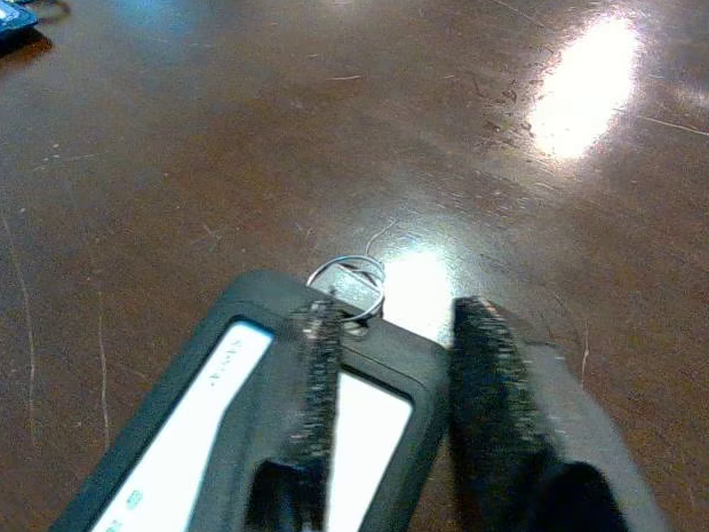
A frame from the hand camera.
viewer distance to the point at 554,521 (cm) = 6.9
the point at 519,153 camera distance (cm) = 15.7
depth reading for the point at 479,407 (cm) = 9.0
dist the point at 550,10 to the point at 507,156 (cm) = 11.4
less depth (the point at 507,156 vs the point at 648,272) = point at 648,272
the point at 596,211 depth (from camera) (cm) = 14.0
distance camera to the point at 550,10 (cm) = 21.9
